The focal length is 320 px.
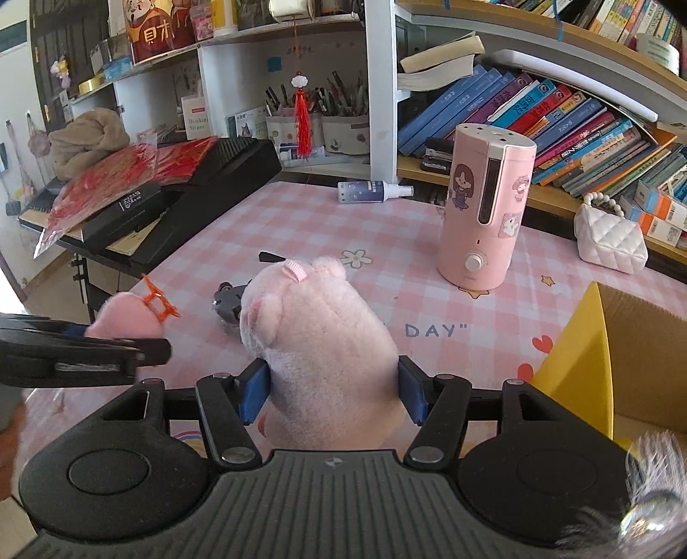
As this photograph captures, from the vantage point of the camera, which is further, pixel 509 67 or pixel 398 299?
pixel 509 67

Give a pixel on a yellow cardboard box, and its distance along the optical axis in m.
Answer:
[600,344], 0.120 m

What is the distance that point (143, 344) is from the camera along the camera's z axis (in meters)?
0.169

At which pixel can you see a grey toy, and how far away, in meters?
(227,302), 0.264 meters

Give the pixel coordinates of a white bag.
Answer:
[610,238]

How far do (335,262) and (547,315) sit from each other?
0.284m

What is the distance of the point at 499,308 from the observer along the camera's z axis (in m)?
0.305

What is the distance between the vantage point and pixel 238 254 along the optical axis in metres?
0.403

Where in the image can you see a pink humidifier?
[484,207]

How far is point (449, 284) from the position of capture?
0.337 metres

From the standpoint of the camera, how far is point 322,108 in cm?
63.0

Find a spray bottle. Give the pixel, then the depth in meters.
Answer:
(368,191), 0.476 meters

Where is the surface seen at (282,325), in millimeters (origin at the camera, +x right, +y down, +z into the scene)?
(-18, 15, 116)

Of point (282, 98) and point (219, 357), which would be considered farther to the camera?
point (282, 98)

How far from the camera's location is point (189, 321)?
12.34 inches

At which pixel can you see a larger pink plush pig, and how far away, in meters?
[318, 344], 0.114 meters

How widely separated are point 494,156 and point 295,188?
1.263 ft

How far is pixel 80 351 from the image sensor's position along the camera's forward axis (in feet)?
0.396

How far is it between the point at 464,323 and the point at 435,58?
39.8cm

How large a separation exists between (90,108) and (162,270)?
3.517 feet

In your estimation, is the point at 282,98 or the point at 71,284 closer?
the point at 282,98

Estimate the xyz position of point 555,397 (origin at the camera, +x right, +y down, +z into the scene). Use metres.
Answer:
(0.142, 0.071, 0.158)

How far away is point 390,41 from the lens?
352 mm
